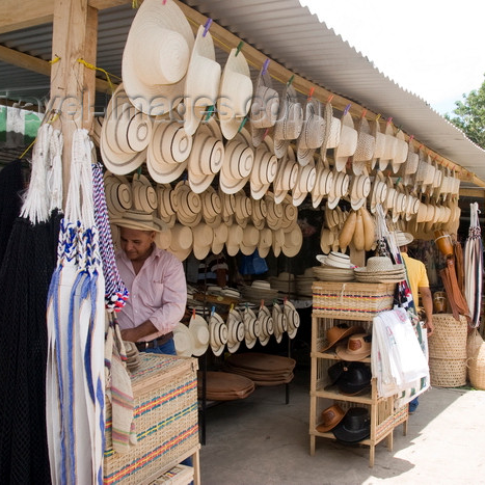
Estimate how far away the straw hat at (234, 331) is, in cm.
435.5
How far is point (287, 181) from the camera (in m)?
3.521
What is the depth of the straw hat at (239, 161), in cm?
300.7
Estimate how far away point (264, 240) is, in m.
4.609
